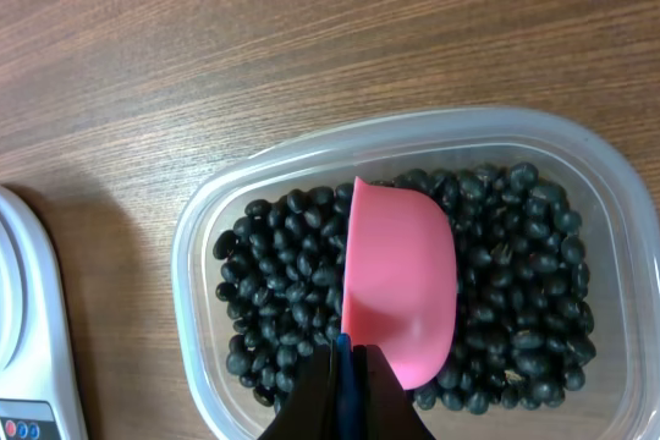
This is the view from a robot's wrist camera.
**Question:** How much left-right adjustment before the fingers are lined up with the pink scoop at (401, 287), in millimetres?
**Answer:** right 16

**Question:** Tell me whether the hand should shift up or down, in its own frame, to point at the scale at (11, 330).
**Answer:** down

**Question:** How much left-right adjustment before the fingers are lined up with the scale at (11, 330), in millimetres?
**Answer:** left 224

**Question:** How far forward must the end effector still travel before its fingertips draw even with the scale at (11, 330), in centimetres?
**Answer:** 13.2

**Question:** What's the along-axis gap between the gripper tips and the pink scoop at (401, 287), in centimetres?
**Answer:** 2.9

